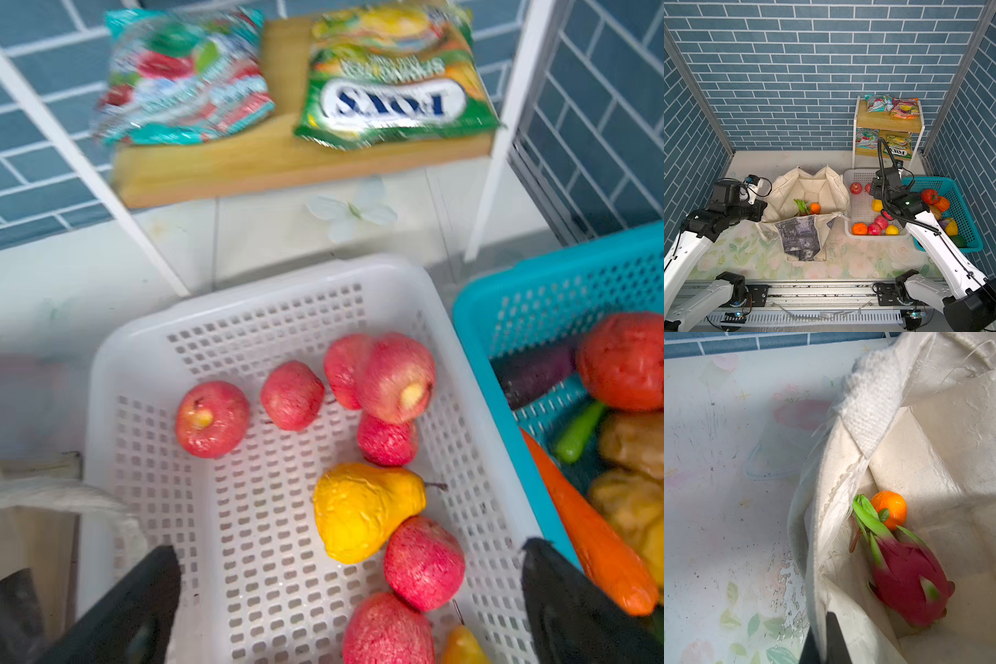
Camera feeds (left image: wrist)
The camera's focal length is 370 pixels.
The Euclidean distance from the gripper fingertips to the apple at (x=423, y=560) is 0.185 m.
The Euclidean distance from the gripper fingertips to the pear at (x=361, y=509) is 0.170 m.
